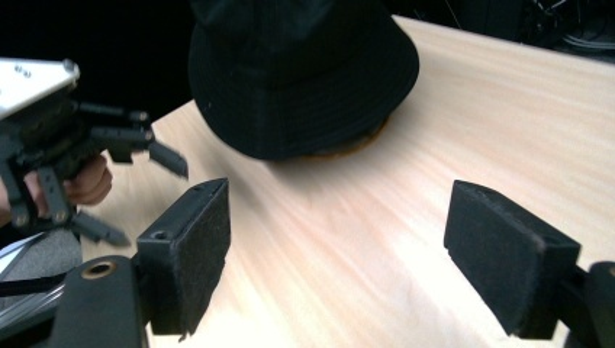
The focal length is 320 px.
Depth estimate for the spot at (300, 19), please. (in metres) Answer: Maybe 0.242 metres.
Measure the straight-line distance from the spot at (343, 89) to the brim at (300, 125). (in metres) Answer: They're about 0.052 metres apart.
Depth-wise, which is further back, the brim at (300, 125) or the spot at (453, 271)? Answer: The brim at (300, 125) is the more distant one.
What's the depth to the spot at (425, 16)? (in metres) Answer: Approximately 1.435 metres.
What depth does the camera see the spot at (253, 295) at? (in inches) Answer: It's roughly 11.0 inches from the lens.
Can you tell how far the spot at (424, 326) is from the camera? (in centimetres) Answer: It's roughly 22.5 centimetres from the lens.
